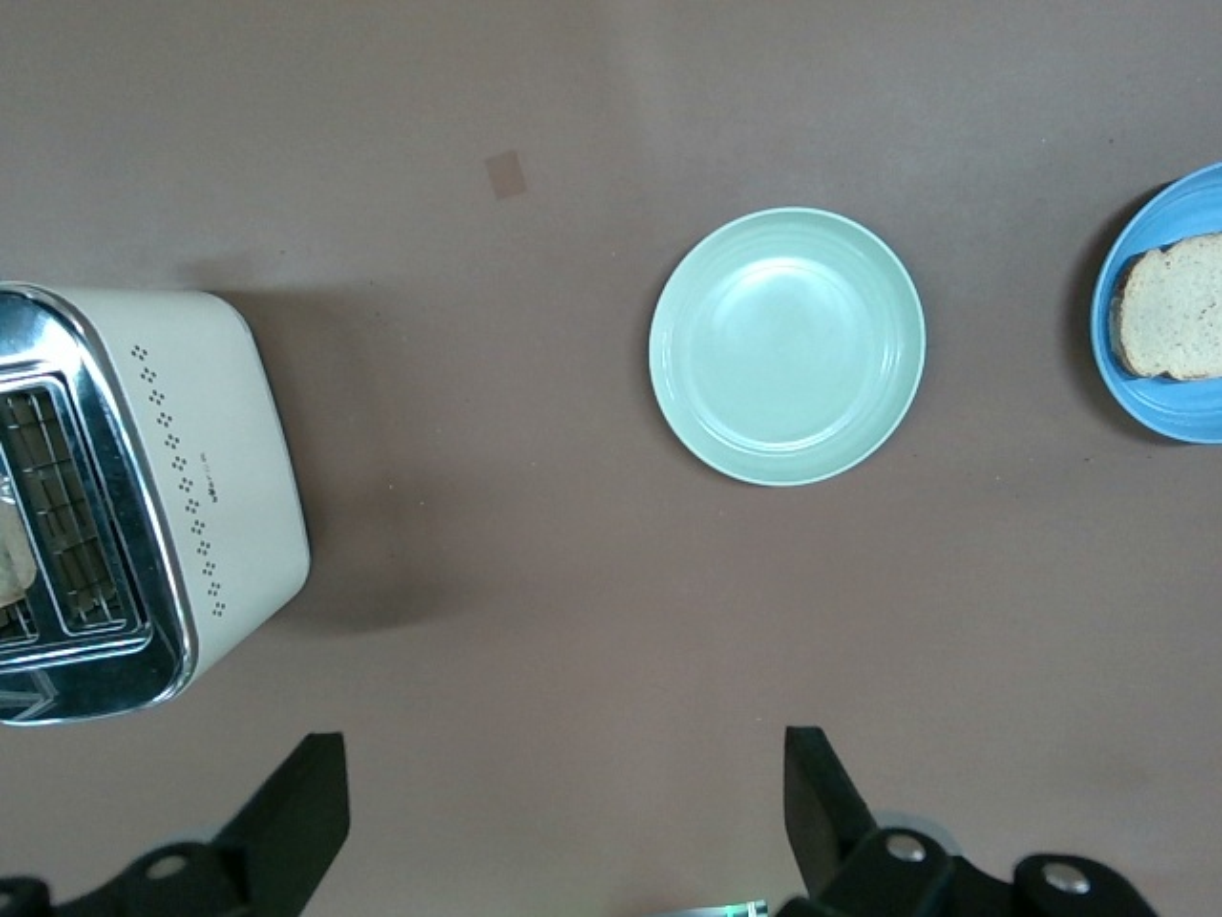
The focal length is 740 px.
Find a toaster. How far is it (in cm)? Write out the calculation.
Pixel: (201, 497)
Endpoints: (155, 293), (155, 703)
Size in pixels = 703 - 293 = 410 px
Actual size ≈ 25.1 cm
Distance from the camera = focal length * actual size / size in pixels = 740 * 25.1 / 410 = 45.3 cm
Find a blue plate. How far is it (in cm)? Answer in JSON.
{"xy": [1146, 405], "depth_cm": 54.3}
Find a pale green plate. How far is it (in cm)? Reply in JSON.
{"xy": [787, 344], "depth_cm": 54.7}
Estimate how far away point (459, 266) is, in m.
0.547
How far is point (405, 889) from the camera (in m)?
0.660
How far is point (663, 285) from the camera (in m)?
0.547
